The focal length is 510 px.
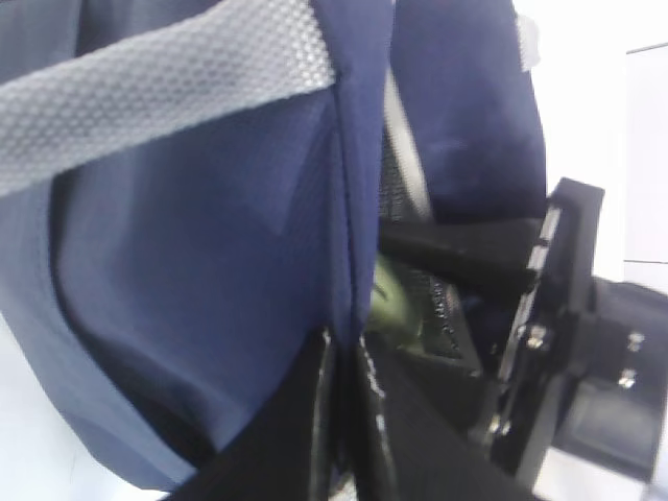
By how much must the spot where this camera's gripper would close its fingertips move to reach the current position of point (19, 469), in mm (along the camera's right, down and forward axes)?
(-147, 76, 116)

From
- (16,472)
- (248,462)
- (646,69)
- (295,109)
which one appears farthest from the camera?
(646,69)

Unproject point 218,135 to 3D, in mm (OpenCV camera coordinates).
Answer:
(-24, -20, 106)

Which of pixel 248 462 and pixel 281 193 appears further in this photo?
pixel 281 193

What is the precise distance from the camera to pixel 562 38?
2.074 ft

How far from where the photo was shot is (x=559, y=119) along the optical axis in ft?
2.075

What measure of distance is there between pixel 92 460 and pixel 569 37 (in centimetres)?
66.9

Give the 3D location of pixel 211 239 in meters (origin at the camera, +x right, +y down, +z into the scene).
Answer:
(-0.028, 0.001, 0.116)

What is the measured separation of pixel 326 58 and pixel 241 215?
1.49 inches

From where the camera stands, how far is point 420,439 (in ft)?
0.244

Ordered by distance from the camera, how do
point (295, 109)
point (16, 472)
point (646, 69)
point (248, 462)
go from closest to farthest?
point (248, 462) → point (295, 109) → point (16, 472) → point (646, 69)

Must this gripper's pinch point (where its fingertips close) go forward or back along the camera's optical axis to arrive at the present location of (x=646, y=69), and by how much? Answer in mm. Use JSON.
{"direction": "forward", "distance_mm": 705}

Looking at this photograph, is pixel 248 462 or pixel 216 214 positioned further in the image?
pixel 216 214

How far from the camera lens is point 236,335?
0.124 meters

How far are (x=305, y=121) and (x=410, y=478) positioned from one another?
64 millimetres

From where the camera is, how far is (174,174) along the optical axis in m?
0.111

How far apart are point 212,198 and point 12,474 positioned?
0.208 meters

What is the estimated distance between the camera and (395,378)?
0.305ft

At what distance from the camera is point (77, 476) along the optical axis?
255 millimetres

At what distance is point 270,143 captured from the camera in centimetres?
10.3

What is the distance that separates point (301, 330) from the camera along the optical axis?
4.67 inches

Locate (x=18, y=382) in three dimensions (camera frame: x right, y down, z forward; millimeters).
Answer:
(-144, 68, 236)

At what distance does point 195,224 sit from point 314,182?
0.103ft

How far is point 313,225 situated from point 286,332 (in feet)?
0.095

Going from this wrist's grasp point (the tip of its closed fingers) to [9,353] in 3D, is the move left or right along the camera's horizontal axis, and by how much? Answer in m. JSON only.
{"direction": "left", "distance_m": 0.148}

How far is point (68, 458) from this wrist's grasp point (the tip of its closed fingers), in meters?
0.201

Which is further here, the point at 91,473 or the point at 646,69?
the point at 646,69
